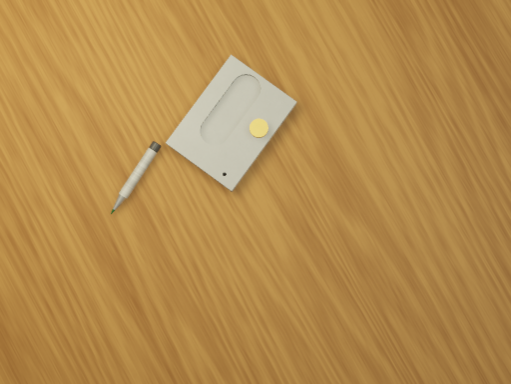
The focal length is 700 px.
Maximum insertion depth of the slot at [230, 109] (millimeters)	5
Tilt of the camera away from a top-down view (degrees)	5
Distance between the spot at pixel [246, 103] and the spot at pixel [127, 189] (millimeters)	173
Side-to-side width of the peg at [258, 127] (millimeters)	22
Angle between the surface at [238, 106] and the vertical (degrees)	90
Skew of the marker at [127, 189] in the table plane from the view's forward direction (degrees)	34
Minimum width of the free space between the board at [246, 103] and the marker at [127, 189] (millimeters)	7
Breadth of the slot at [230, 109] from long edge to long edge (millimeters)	35
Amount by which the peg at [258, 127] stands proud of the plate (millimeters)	6
